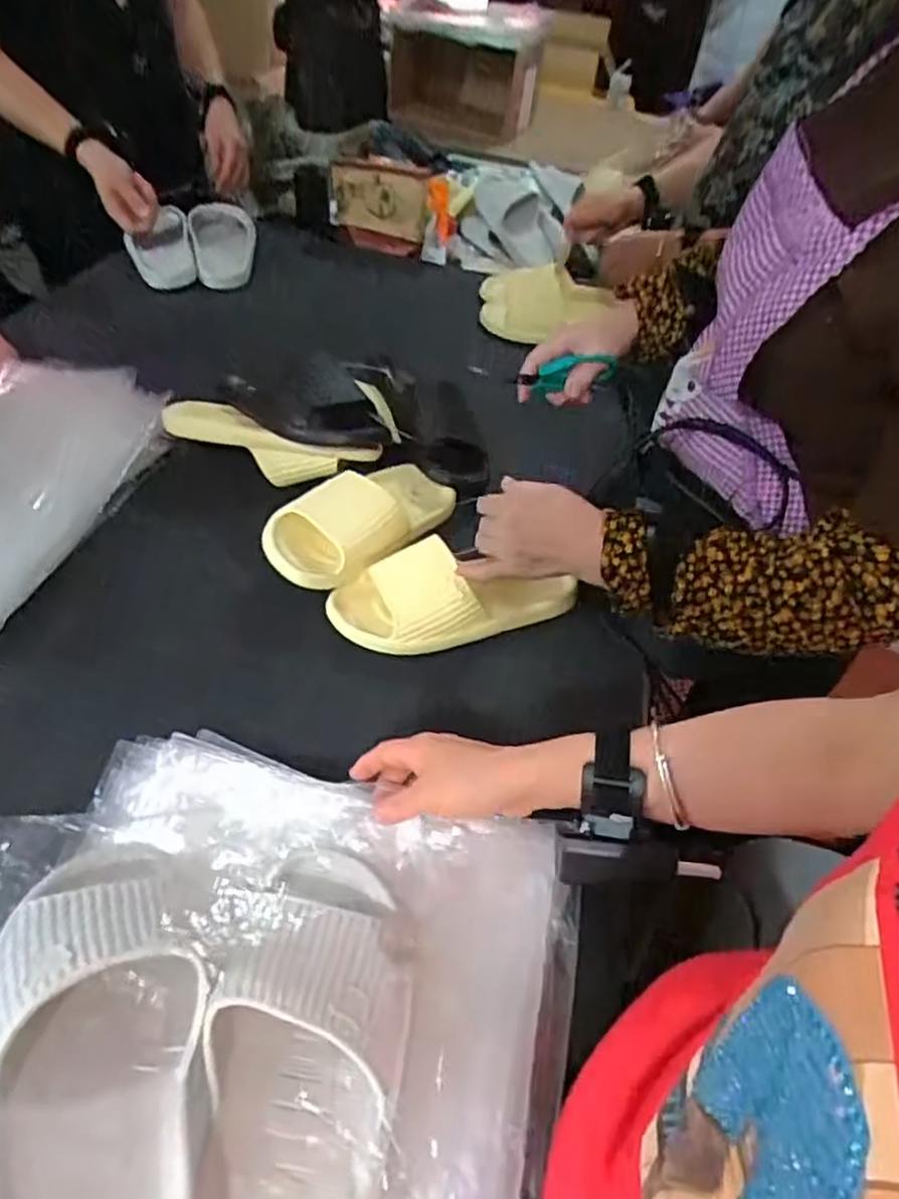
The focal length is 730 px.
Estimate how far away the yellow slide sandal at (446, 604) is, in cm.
70.2
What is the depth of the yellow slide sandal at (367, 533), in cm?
75.6
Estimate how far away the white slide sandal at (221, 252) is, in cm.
130.6
